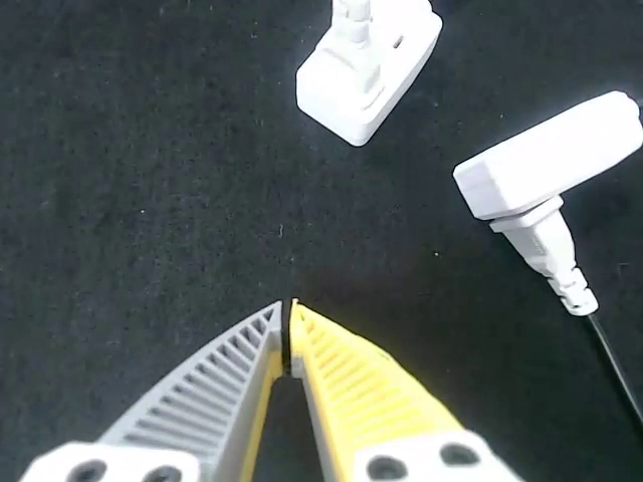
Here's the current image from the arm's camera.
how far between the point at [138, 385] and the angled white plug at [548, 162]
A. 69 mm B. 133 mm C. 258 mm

B

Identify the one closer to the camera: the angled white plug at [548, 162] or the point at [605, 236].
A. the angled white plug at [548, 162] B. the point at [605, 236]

A

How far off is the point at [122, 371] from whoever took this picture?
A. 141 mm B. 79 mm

A

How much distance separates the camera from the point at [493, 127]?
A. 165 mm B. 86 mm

A

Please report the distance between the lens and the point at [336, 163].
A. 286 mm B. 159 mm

B

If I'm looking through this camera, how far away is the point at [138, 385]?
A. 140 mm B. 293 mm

A

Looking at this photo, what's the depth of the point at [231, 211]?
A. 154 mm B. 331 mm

A

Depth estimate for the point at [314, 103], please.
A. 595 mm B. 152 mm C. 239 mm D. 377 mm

B

